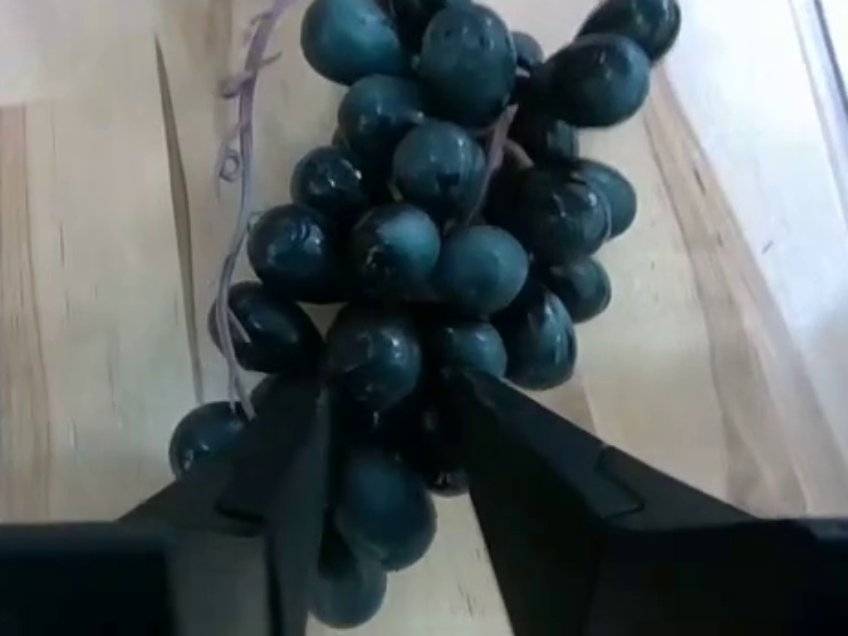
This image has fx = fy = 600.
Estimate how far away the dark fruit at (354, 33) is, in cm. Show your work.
True size ≈ 1.9 cm
Opposite edges: (301, 44), (394, 26)
Apparent size = sqrt((394 - 301)^2 + (44 - 26)^2) = 95 px
Depth = focal length * true size / apparent size = 600 * 1.9 / 95 = 12.0 cm
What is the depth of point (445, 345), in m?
0.107
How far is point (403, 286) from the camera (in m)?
0.105
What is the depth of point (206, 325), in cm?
13.6
